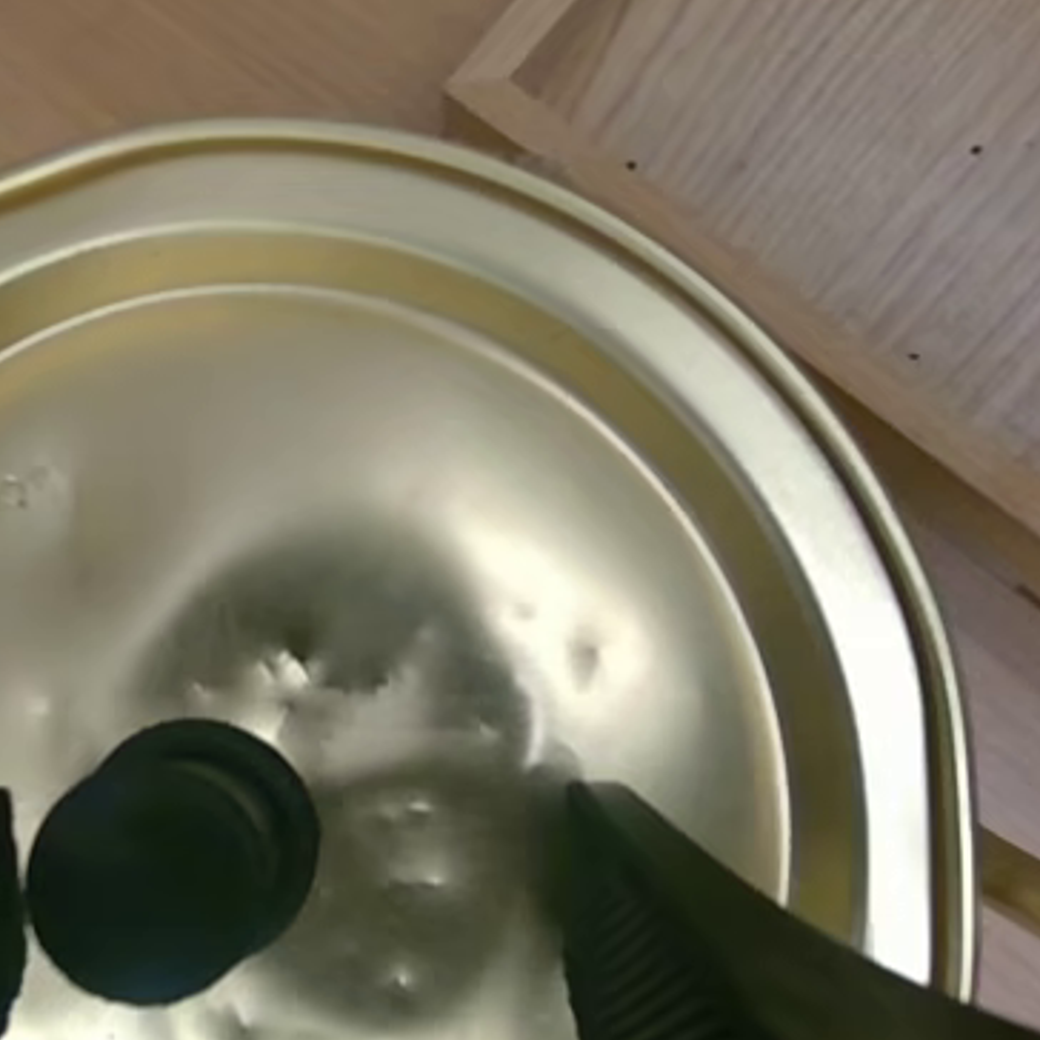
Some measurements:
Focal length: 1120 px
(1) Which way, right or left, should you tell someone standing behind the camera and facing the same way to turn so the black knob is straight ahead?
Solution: Left.
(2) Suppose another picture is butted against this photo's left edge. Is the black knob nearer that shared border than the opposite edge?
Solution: Yes.
